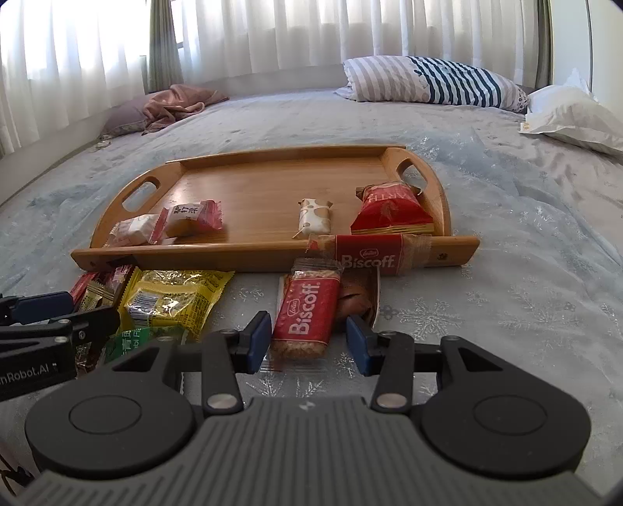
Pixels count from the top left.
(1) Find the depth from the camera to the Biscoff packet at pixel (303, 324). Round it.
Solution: That's 15 cm.
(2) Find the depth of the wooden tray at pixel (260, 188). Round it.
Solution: That's 34 cm.
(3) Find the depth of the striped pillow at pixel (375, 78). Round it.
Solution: That's 99 cm.
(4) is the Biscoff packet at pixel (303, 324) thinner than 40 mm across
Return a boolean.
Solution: true
